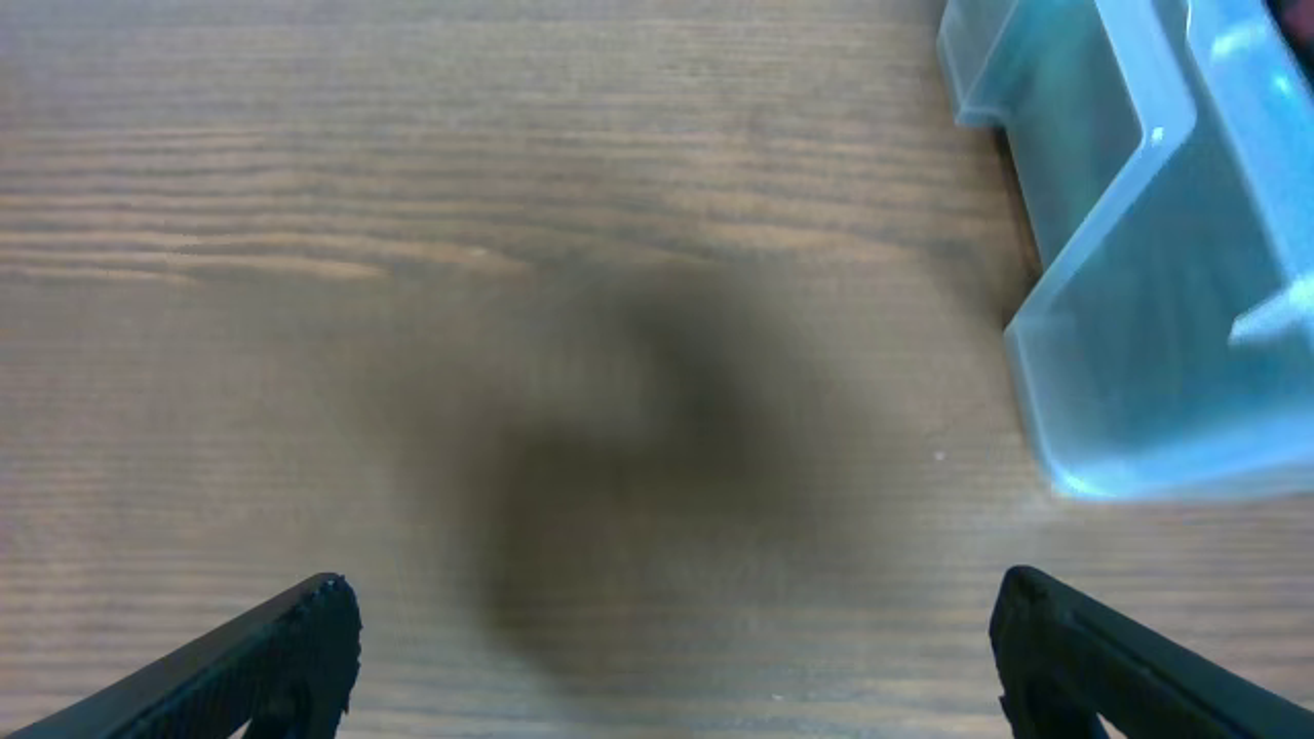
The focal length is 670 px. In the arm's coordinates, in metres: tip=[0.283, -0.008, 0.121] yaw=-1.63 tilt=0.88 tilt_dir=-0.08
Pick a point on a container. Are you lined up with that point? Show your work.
Container: at (1142, 93)
Spot straight below the gripper: (646, 642)
Gap right in the image ≈ 0.133 m
Gap up in the image ≈ 0.135 m
Image right, in the arm's axes = (cos(yaw), sin(yaw)) = (cos(-1.63), sin(-1.63)) = (-0.059, -0.998)
Image up, in the arm's axes = (-sin(yaw), cos(yaw)) = (0.998, -0.059)
Move = gap right × image right + gap up × image up = 0.133 × (-0.059, -0.998) + 0.135 × (0.998, -0.059) = (0.127, -0.141) m
Goal = tip + move = (0.283, -0.008) + (0.127, -0.141) = (0.410, -0.149) m
Length of the move = √(0.127² + (-0.141)²) = 0.190 m
Lined up (within 0.02 m)? 0.190 ≥ 0.02, so no
